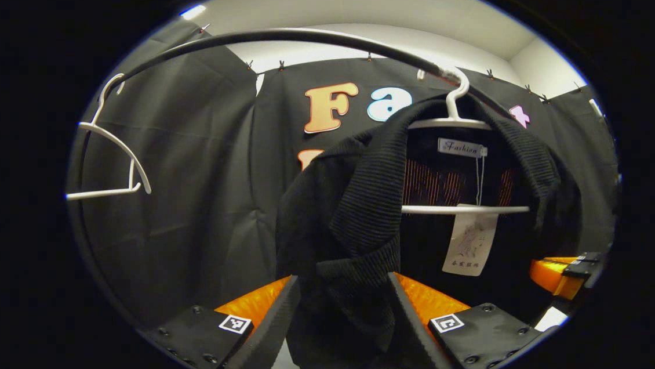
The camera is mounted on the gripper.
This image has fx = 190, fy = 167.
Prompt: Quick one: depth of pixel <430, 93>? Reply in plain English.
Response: Pixel <430, 93> sits 78.9 cm from the camera.

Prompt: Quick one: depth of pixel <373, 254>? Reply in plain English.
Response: Pixel <373, 254> sits 11.9 cm from the camera.

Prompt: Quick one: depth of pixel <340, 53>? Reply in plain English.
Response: Pixel <340, 53> sits 103.3 cm from the camera.

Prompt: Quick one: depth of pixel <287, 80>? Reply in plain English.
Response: Pixel <287, 80> sits 106.8 cm from the camera.

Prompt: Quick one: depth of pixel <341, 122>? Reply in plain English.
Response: Pixel <341, 122> sits 89.3 cm from the camera.

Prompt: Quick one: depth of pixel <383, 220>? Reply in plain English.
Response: Pixel <383, 220> sits 12.1 cm from the camera.

